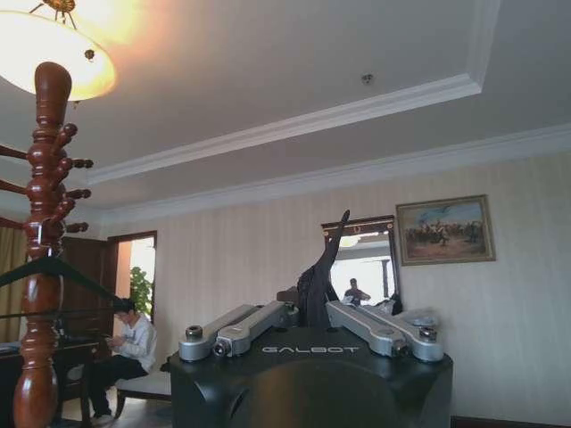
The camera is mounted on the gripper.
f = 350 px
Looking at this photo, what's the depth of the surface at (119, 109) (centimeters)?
I'd say 273.6 cm.
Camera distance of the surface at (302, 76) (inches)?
Its depth is about 95.3 in.
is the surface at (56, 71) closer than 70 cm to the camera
No.
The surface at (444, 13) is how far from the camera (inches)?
About 75.6 in.
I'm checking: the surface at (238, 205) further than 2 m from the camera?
Yes.
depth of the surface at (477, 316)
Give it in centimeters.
307.9 cm from the camera.
